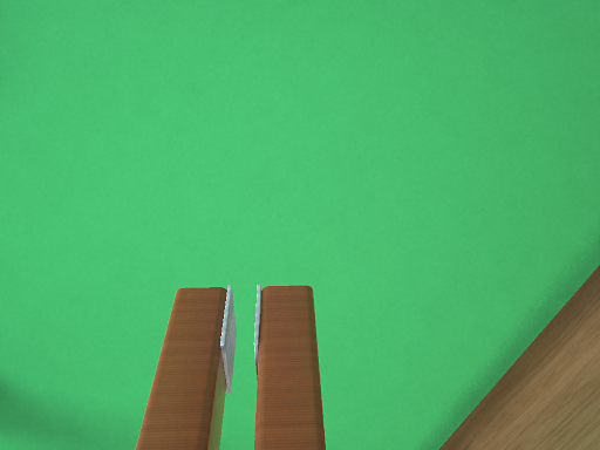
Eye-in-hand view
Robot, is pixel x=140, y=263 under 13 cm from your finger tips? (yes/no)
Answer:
no
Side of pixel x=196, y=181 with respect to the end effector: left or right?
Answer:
Pretty sure it's left.
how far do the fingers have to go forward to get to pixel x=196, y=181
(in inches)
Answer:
It's 6.6 in.
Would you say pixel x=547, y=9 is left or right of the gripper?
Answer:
Right, I think.
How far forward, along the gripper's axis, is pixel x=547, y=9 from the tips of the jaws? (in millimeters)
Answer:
179 mm in the pointing direction.
